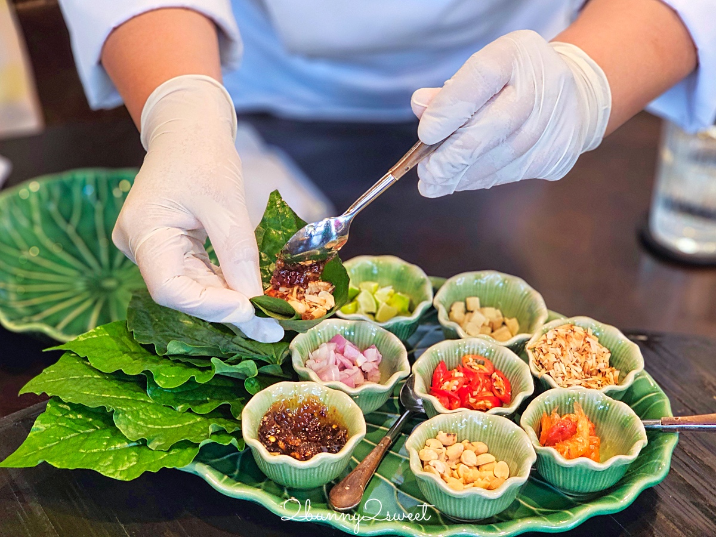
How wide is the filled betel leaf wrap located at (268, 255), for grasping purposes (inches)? Best guess: 2.1 in.
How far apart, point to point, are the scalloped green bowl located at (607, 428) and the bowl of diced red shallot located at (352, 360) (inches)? They're about 6.4 in apart.
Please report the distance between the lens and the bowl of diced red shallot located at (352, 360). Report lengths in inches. Around 25.5 in.
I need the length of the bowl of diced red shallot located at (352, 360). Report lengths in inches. It comes to about 3.1 in.
